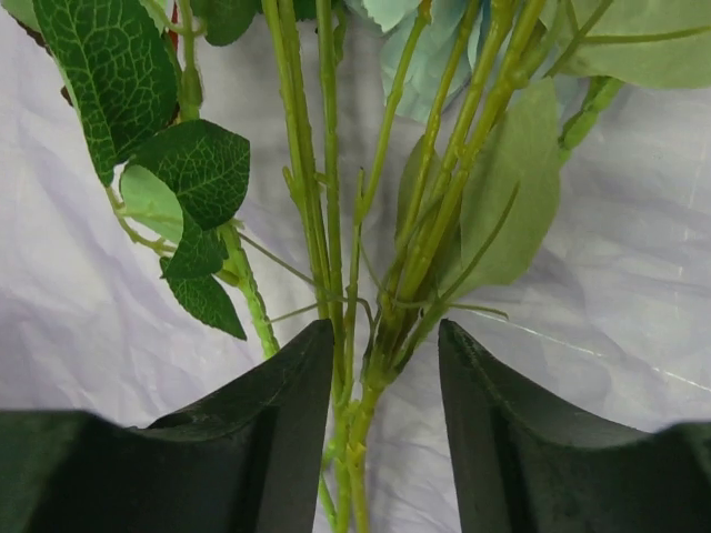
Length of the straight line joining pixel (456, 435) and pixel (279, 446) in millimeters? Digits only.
46
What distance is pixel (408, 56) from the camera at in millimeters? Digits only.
124
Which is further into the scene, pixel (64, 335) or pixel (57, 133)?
pixel (64, 335)
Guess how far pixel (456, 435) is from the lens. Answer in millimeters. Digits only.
106
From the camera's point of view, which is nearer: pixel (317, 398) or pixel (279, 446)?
pixel (279, 446)
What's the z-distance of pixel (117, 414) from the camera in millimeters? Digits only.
260
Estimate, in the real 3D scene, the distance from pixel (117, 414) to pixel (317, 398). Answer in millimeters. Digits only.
193
